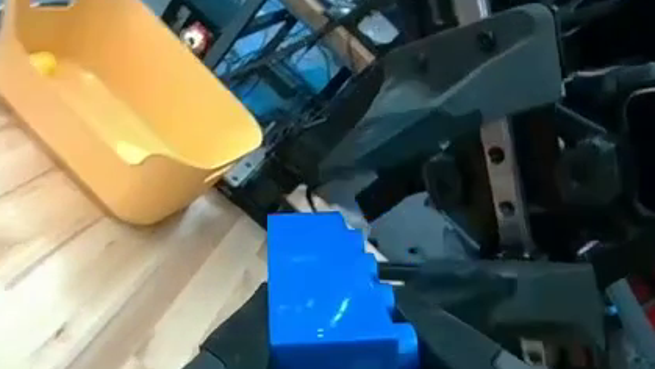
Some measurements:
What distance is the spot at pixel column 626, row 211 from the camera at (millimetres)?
Roughly 181 millimetres.
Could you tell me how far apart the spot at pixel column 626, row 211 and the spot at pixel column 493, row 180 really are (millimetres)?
Roughly 44 millimetres.
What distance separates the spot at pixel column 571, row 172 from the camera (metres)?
Roughly 0.183 metres.
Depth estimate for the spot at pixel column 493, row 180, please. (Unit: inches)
Roughly 7.5 inches.
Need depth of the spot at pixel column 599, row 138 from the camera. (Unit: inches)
Roughly 7.0 inches.
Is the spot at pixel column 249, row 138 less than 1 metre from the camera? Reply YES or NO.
YES.
